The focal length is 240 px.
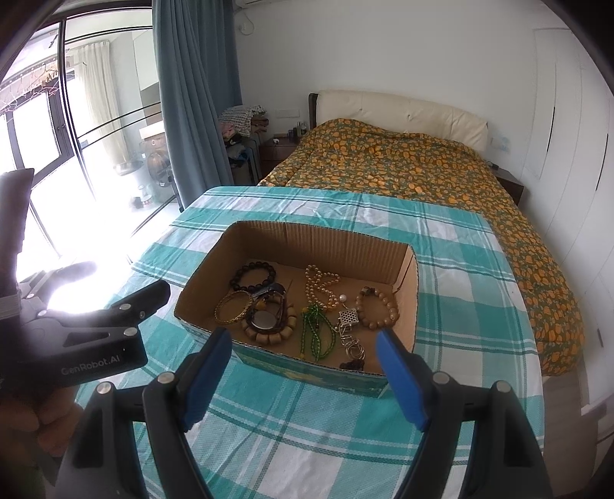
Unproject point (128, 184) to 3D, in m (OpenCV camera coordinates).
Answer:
(-2.200, -1.022, 2.255)

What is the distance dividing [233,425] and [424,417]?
0.870 ft

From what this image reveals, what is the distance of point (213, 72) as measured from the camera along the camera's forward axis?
1.578 m

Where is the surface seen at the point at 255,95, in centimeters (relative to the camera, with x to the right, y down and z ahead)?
(-51.8, -184.9, 203.7)

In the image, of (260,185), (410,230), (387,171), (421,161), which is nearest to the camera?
(410,230)

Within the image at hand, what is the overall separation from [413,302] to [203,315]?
0.302 metres

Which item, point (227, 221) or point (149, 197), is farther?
point (149, 197)

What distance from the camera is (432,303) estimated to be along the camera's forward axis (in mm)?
351

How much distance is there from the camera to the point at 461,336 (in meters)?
0.297

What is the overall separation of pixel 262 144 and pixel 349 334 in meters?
2.388

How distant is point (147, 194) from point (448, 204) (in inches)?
120.65

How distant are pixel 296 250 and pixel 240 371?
0.215 metres

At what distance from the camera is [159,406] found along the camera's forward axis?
0.061 metres

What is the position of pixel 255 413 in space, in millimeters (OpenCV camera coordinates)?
(-59, 188, 252)

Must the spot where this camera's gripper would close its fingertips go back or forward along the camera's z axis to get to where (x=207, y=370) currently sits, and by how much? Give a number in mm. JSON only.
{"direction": "back", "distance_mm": 40}

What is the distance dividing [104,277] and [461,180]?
2.885 metres

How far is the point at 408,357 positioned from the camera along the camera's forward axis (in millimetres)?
93

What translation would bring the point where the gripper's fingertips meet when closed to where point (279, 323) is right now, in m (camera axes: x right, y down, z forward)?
(-0.034, 0.046, 0.202)

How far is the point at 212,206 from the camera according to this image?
0.643 meters

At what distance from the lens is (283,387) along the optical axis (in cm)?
27.8

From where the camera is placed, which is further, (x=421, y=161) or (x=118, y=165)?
(x=118, y=165)

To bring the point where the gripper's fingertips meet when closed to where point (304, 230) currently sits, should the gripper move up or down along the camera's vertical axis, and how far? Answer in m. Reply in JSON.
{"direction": "up", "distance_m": 0.091}

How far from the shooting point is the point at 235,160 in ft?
6.586

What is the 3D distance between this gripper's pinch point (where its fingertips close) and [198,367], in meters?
0.063

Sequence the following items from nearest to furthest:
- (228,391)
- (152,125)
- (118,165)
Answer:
(228,391) → (152,125) → (118,165)

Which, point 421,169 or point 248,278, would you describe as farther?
point 421,169

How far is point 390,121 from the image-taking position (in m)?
1.713
